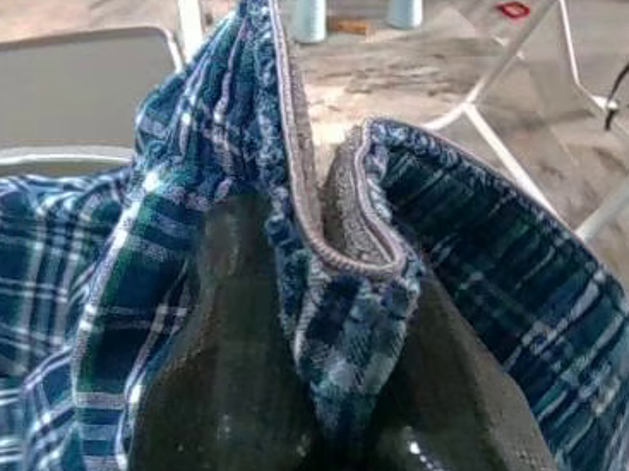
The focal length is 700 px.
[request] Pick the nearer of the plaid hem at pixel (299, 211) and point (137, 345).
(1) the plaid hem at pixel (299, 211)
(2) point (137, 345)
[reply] 1
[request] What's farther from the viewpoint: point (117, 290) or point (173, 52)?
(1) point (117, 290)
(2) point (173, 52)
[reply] 2
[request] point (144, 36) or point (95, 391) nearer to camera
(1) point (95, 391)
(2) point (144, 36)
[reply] 1
